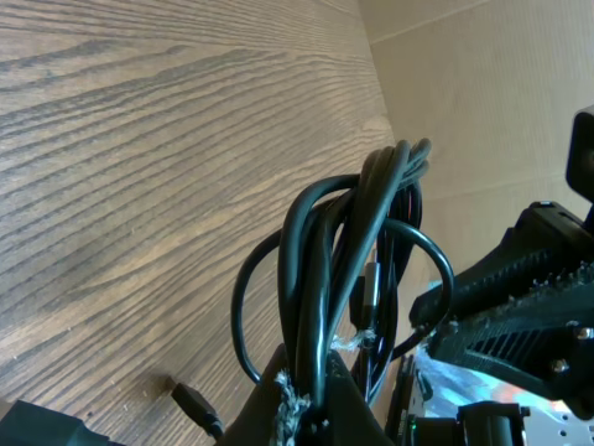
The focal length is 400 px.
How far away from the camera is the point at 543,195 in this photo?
0.854 m

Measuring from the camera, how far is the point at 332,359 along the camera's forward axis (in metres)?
0.083

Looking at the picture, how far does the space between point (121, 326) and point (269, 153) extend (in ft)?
0.724

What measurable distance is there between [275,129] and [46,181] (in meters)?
0.246

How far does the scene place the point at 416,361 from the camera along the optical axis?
2.154 feet

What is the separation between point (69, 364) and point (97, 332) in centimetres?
1.8

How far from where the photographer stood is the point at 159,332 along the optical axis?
23.1cm

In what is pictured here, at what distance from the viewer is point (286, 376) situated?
0.248ft

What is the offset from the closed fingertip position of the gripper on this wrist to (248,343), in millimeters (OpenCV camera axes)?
(-39, 56, 206)

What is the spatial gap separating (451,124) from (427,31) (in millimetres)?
201

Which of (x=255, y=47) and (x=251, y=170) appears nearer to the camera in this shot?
(x=251, y=170)

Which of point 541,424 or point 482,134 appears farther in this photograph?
point 482,134

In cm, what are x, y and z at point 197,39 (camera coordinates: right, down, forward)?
(-7.8, -14.4, 31.8)

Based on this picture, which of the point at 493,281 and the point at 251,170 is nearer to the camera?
the point at 493,281

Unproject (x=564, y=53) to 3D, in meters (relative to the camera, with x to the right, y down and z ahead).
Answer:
(0.526, -0.331, 0.758)

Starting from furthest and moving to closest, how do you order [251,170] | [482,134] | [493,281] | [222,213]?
[482,134] > [251,170] > [222,213] > [493,281]

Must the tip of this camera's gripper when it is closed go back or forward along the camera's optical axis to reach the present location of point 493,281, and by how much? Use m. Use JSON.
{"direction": "forward", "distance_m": 0.078}

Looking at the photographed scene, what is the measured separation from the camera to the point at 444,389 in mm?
633

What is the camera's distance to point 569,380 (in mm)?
173

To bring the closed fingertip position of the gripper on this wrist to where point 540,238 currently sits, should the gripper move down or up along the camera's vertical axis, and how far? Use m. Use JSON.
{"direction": "up", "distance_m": 0.027}

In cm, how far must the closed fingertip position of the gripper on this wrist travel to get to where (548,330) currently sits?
12.3

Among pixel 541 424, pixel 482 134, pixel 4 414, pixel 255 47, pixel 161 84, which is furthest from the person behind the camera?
pixel 482 134

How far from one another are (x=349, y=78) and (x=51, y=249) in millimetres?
597

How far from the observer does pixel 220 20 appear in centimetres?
35.3

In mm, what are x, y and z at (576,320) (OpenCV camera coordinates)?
(114, 40, 157)

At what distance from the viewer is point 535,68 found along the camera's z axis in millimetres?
783

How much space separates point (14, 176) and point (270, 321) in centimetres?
21.0
